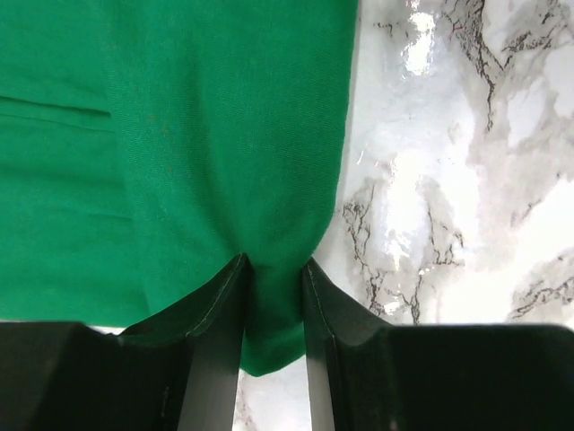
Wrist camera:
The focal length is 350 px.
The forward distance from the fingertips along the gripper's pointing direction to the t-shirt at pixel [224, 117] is 33 millimeters.
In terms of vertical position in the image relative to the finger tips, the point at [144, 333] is further down.
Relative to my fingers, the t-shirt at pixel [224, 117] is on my left.
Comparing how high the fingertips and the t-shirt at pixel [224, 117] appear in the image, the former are lower.
